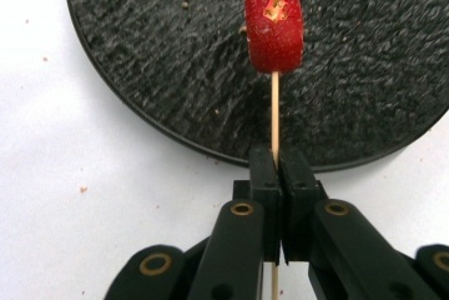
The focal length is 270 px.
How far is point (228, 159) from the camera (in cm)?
10.9
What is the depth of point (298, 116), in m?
0.126
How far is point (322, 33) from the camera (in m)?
0.145
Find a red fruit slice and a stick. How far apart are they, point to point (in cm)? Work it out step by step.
Red fruit slice: pixel (273, 15), depth ≈ 8.4 cm
Stick: pixel (276, 73), depth ≈ 9.3 cm
Difference across the image ≈ 1.6 cm
Depth difference = 9.3 − 8.4 = 0.9 cm
Total distance = √(difference across the image² + depth difference²) = √(1.6² + 0.9²) = 1.8 cm
